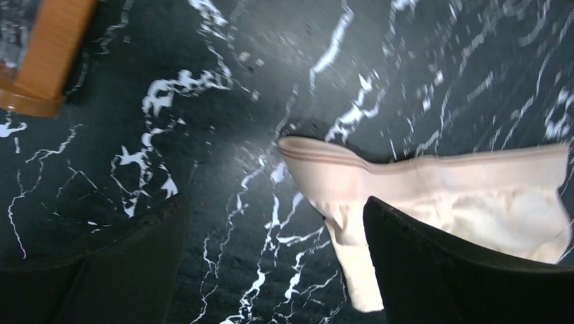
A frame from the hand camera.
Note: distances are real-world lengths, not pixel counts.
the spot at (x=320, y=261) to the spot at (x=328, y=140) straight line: 117 mm
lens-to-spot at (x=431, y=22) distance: 229 mm
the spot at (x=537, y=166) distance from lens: 285 mm
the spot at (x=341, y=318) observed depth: 313 mm
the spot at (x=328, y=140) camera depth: 245 mm
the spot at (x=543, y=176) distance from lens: 288 mm
